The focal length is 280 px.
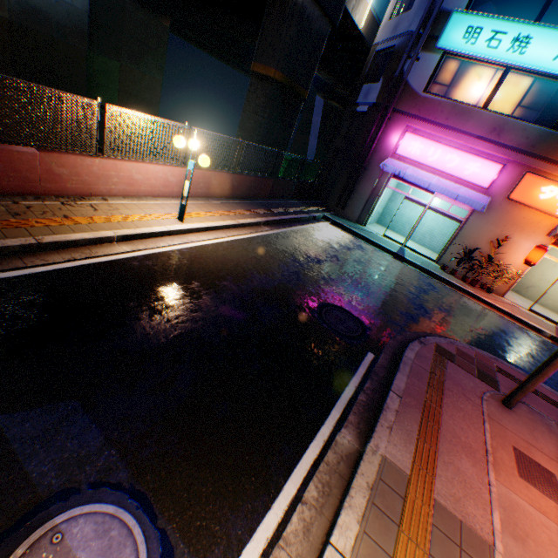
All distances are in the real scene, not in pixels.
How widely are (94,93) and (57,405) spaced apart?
20.9 meters

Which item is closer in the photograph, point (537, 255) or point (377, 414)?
point (377, 414)

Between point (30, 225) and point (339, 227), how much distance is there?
12494 mm

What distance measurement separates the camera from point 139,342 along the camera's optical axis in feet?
13.8

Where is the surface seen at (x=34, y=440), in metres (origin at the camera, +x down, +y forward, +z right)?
(1.61, 2.78, -2.44)

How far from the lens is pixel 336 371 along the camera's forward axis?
521cm

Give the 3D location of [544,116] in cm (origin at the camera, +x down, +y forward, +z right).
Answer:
(-677, 1161, 1105)

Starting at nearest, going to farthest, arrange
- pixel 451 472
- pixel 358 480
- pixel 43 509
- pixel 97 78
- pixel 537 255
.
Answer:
pixel 43 509 < pixel 358 480 < pixel 451 472 < pixel 537 255 < pixel 97 78

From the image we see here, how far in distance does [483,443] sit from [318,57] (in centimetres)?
1626

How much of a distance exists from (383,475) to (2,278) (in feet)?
20.3

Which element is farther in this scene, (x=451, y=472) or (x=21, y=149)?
(x=21, y=149)

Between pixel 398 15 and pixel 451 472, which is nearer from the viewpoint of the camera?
pixel 451 472

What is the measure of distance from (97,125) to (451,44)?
47.8ft

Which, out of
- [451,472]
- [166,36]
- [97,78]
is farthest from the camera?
[166,36]

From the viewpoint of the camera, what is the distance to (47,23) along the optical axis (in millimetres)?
12570

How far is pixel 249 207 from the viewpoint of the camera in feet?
37.6

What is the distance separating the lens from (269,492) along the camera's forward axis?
123 inches

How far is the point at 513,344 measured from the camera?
945 cm

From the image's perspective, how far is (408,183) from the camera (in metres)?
14.6

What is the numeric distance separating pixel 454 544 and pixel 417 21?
58.8 ft

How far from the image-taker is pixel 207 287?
6.04m

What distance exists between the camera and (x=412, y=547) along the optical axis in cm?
297

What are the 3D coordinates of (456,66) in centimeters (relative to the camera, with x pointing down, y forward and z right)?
(-967, 1271, 808)
